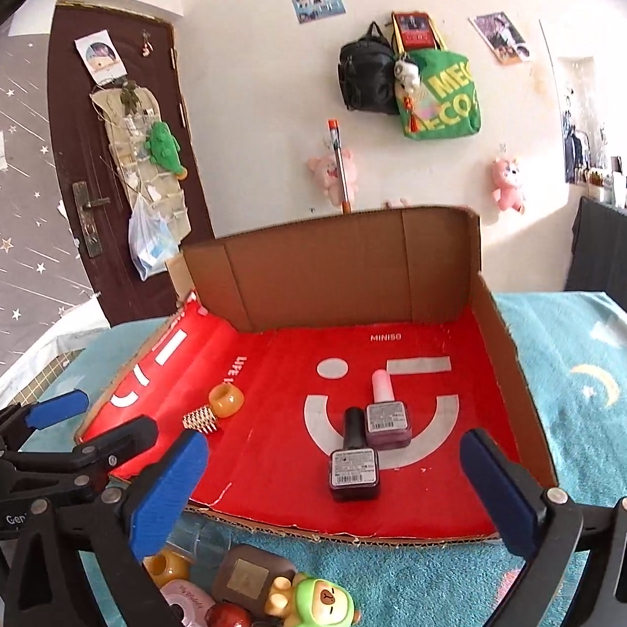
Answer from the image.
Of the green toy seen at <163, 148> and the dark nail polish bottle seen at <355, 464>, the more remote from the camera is the green toy.
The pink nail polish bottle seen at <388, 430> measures 31 mm across.
